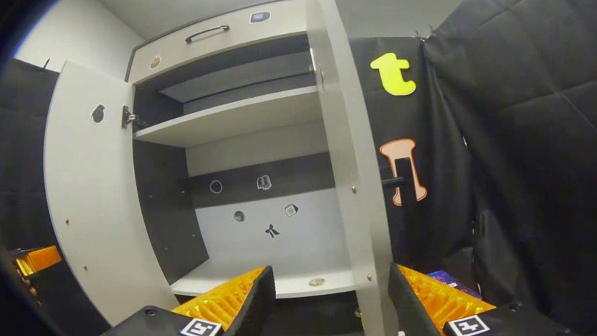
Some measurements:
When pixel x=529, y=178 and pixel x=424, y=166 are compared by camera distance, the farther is pixel x=424, y=166.
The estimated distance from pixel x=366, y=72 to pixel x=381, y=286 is 1064 millimetres.
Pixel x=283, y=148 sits 670 millimetres from the camera.
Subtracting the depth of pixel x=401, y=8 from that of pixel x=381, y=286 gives -817 millimetres.
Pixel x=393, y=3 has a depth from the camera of 967 millimetres.
